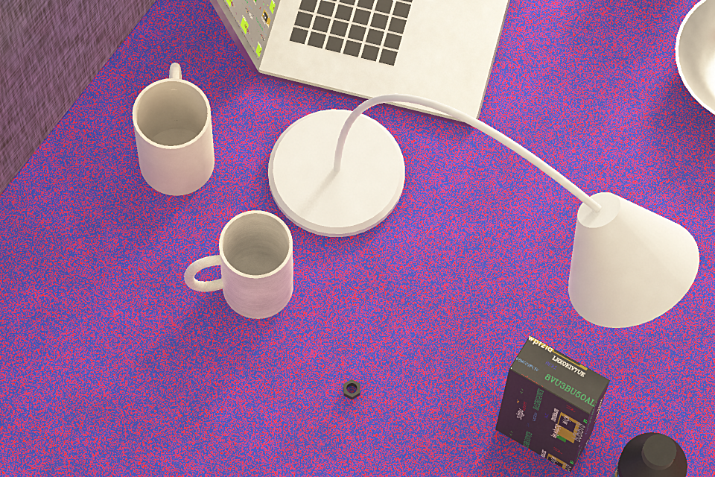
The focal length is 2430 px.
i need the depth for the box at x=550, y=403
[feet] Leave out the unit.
7.2
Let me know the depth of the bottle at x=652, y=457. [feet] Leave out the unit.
7.2
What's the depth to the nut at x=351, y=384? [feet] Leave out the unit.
7.8
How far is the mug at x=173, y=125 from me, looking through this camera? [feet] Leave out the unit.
8.1
